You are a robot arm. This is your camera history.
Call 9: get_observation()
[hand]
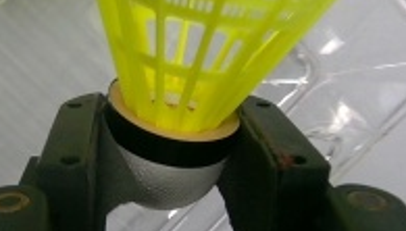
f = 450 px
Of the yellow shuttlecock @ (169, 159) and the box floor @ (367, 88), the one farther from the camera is the box floor.
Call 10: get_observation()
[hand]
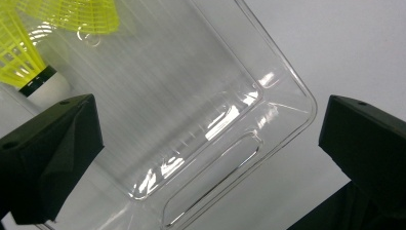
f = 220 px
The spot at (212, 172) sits 0.206 meters from the camera.
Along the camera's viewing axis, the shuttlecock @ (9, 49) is 0.131 meters out.
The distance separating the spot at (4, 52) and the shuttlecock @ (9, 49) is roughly 0.003 meters.
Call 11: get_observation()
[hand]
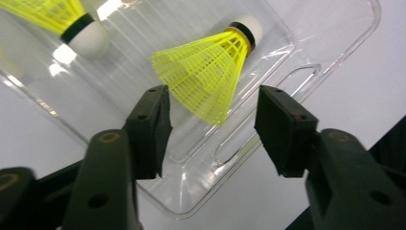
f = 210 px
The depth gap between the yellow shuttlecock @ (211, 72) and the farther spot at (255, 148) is 0.058 meters.
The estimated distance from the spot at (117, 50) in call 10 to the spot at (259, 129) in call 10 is 0.137 meters.
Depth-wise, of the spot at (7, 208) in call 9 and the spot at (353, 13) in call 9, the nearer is the spot at (7, 208) in call 9.
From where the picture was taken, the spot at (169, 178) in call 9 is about 0.098 meters away.
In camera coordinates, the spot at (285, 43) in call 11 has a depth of 0.182 meters.
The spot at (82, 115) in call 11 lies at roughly 0.167 meters from the camera.
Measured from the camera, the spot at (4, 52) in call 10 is 0.131 meters away.
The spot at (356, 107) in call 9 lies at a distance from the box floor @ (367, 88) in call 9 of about 0.010 meters.
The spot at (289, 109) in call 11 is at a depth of 0.083 meters.
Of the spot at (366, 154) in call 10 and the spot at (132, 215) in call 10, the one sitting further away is the spot at (132, 215) in call 10.
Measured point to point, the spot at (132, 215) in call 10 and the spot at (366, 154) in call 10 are 0.196 meters apart.
